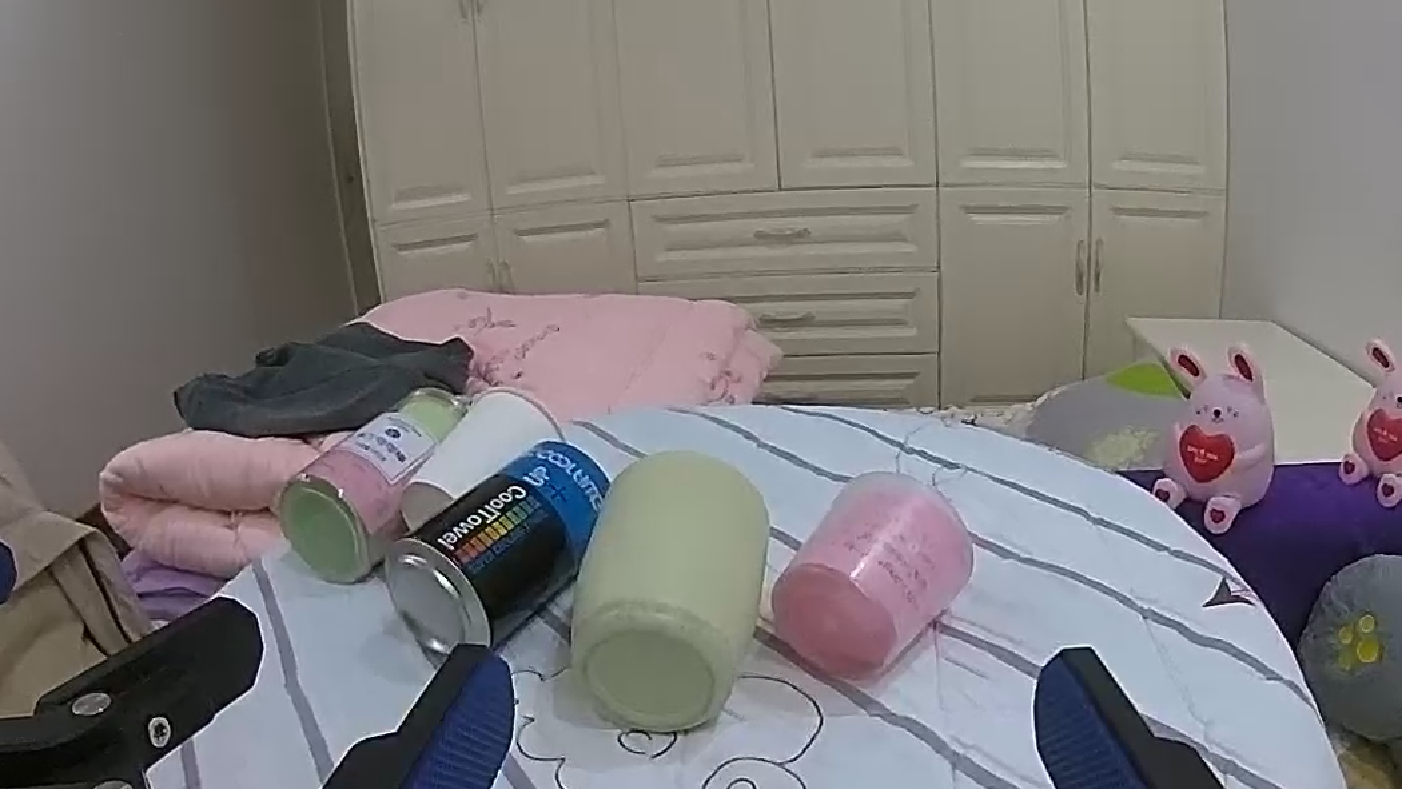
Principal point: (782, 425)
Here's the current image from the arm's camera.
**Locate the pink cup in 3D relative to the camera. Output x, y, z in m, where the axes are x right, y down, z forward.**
0.044, 0.043, 0.311

